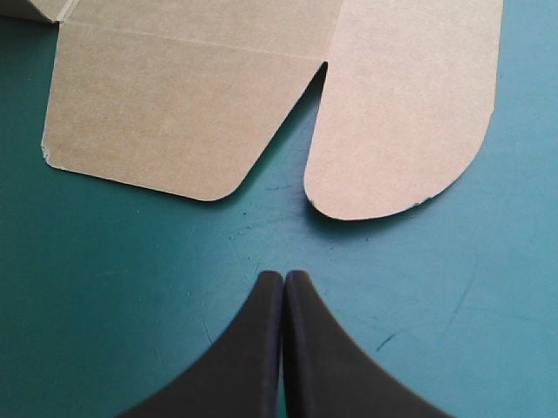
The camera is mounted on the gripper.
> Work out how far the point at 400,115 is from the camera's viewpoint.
0.252 meters.
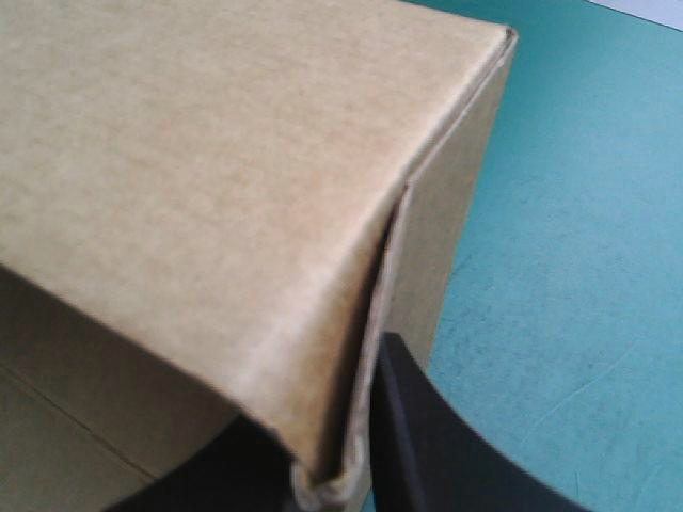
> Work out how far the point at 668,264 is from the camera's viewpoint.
0.292 meters.
